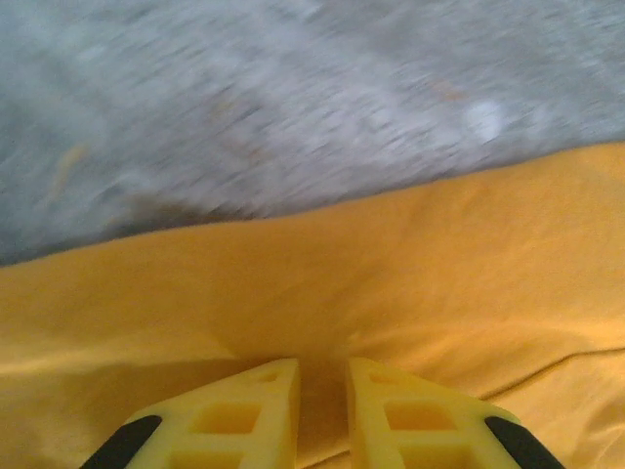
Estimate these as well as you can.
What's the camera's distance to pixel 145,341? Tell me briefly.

Roughly 8.2 centimeters from the viewpoint.

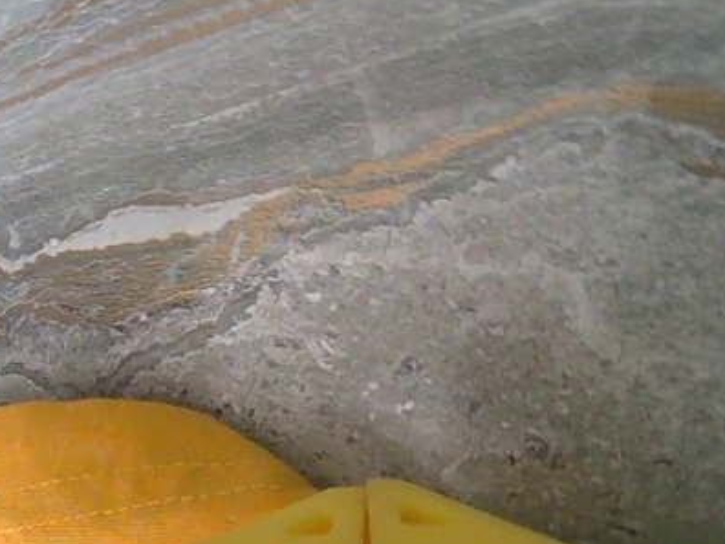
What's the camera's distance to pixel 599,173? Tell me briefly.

Roughly 9.5 centimeters from the viewpoint.

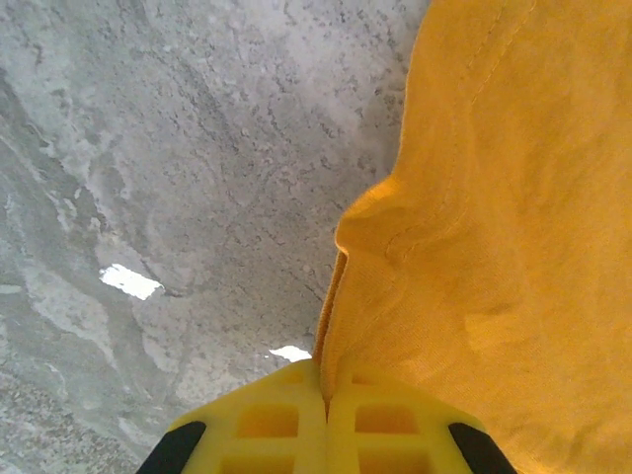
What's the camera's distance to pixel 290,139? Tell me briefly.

Roughly 9.1 centimeters from the viewpoint.

